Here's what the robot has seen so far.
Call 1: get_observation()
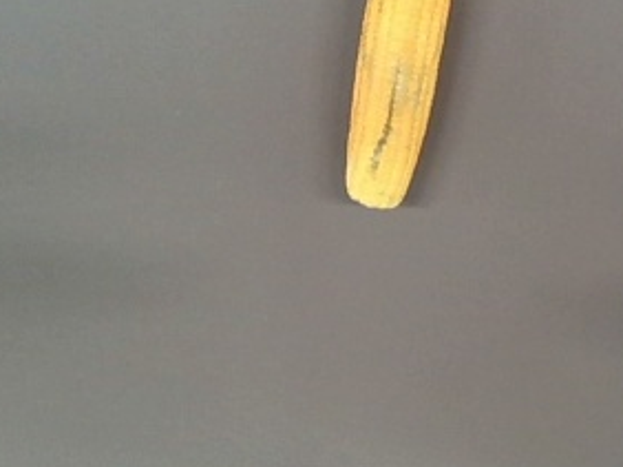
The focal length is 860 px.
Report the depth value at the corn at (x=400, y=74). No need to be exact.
around 49 centimeters
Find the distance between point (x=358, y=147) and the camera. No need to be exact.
around 51 centimeters
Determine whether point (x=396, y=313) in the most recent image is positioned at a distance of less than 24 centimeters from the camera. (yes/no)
no
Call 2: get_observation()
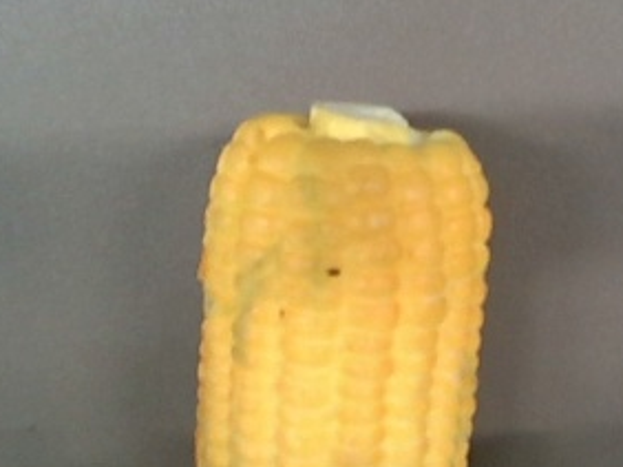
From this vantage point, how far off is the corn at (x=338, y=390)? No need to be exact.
around 13 centimeters
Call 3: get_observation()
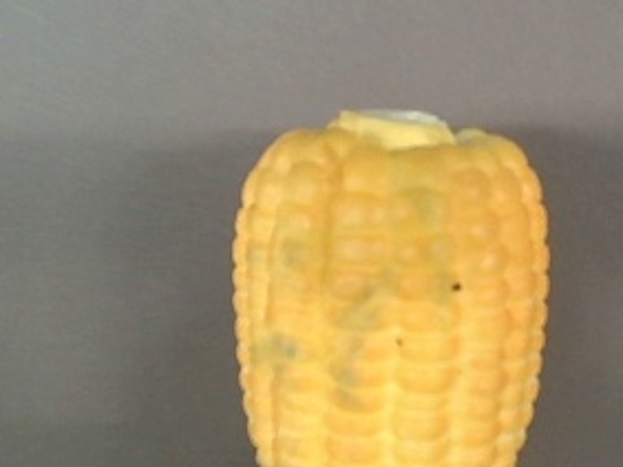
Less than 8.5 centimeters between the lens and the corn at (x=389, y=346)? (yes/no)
no
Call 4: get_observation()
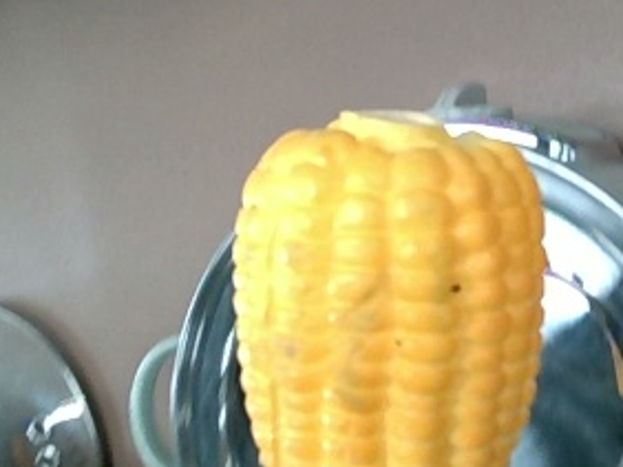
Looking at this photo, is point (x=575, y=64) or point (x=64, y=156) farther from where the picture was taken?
point (x=64, y=156)
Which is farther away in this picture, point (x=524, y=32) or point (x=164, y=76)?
point (x=164, y=76)
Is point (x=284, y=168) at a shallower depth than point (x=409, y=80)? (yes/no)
yes
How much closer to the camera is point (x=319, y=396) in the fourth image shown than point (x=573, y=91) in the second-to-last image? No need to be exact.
4 centimeters
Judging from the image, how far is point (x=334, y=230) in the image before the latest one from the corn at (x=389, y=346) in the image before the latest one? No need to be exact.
around 2 centimeters
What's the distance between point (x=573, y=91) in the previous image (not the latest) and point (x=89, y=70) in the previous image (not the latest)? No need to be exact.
around 10 centimeters
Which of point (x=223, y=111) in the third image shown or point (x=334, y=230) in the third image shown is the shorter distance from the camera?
point (x=334, y=230) in the third image shown
